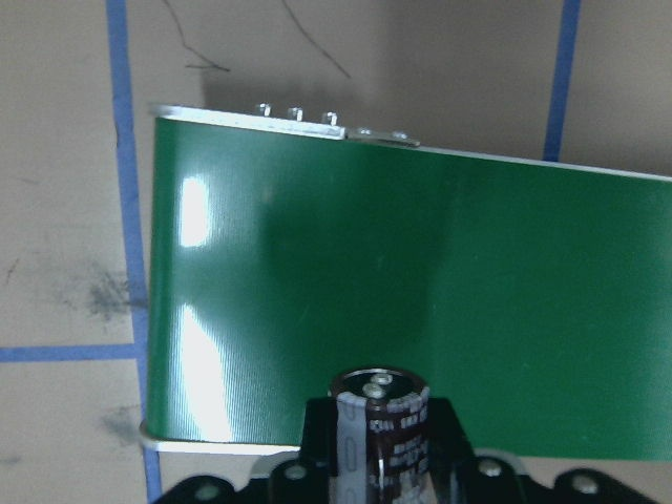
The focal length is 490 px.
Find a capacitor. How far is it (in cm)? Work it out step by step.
Pixel: (380, 425)
Edges: (335, 435), (426, 435)
Size in the image = 426 - 335 = 91 px
Actual size ≈ 2.7 cm
Depth = focal length × actual size / size in the image = 490 × 2.7 / 91 = 14.5 cm
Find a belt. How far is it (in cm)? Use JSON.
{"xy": [420, 264], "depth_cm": 22.4}
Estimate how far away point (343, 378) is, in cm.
15.6
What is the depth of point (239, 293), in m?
0.220
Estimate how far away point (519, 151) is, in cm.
28.4
